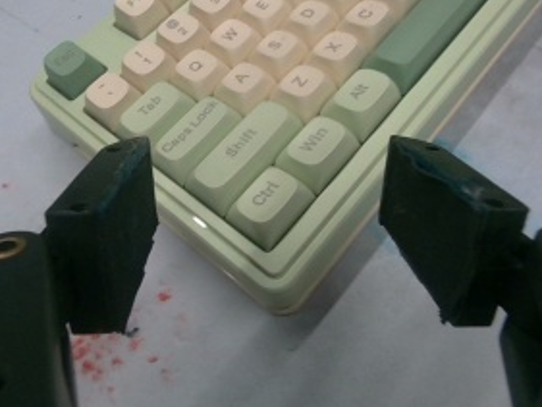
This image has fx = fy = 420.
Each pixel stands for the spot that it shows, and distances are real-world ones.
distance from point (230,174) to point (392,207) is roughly 5 centimeters
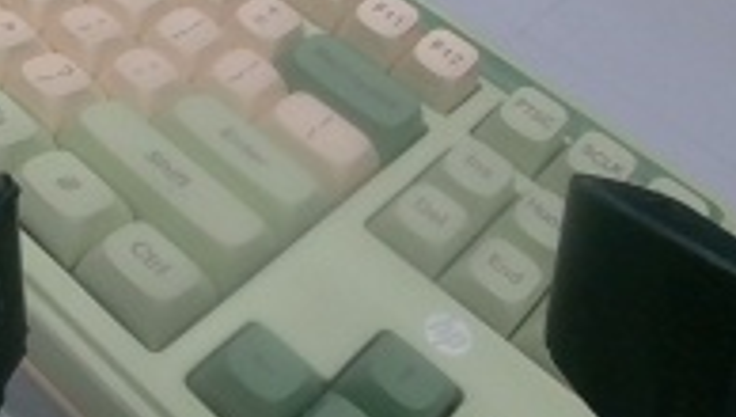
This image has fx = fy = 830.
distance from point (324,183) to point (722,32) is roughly 26 centimeters
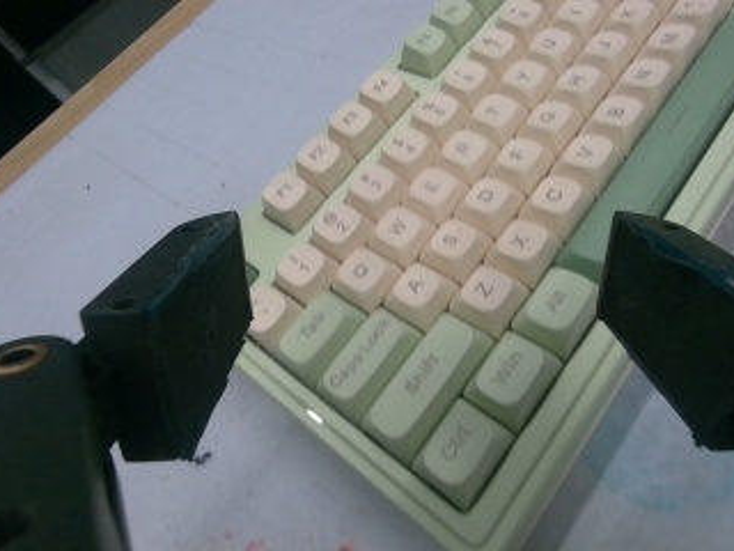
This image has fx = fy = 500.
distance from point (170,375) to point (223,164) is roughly 22 centimeters
